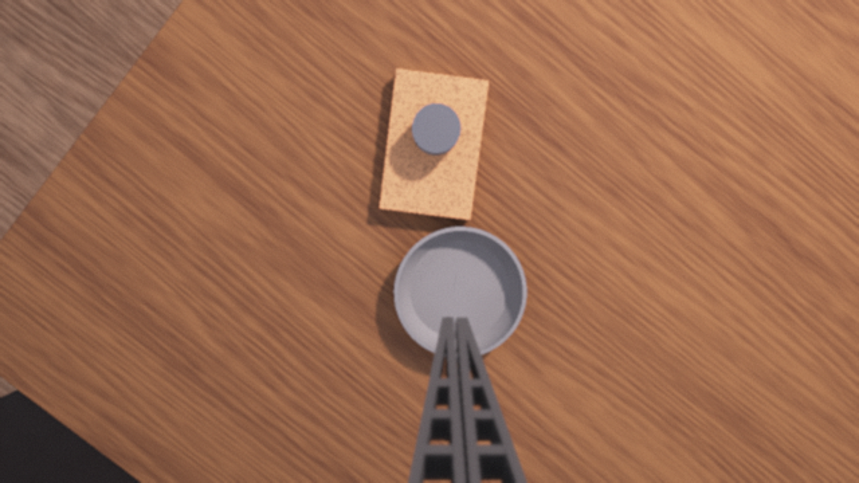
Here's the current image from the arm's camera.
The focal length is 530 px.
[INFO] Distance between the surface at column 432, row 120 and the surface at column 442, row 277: 113 millimetres
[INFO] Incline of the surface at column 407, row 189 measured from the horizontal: 0°
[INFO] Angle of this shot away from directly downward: 4°
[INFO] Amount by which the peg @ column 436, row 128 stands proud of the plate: 21 millimetres
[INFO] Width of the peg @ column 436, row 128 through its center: 32 millimetres
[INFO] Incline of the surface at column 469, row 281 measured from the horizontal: 0°
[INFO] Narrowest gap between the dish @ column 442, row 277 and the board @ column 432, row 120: 6 millimetres
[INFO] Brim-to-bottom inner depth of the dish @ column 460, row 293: 15 millimetres
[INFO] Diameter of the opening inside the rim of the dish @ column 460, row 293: 88 millimetres
